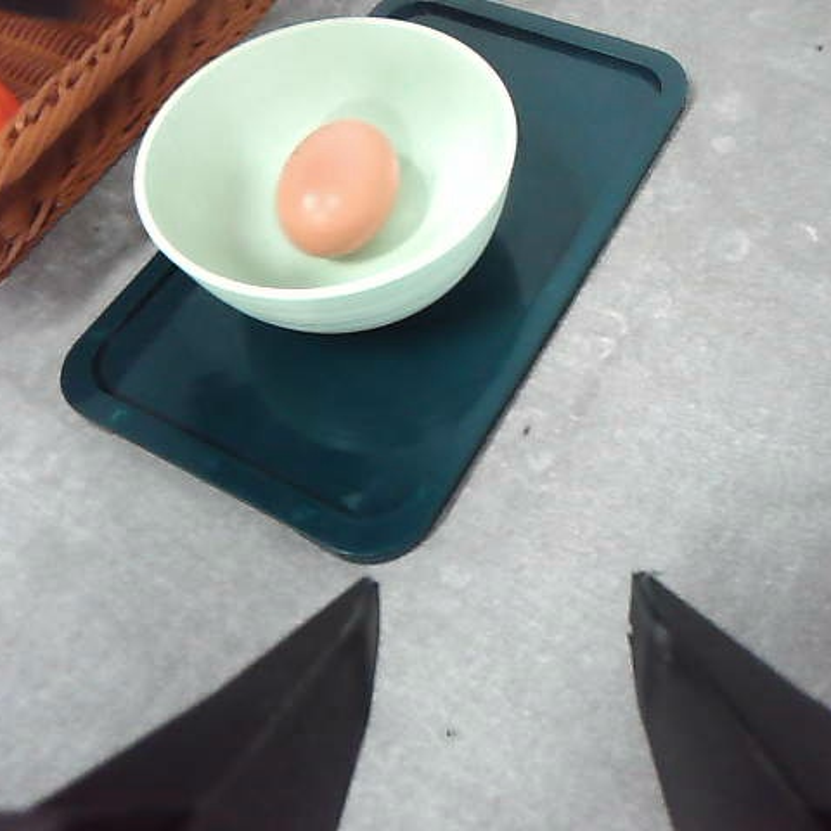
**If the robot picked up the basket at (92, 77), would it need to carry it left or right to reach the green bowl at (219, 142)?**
right

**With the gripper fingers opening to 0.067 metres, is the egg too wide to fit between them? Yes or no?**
no

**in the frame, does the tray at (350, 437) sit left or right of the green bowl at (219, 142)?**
right

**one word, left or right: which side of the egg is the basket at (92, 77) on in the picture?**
left

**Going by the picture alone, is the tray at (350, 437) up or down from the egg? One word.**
down

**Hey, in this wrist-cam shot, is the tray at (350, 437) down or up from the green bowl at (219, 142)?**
down

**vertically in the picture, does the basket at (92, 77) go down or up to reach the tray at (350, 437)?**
down

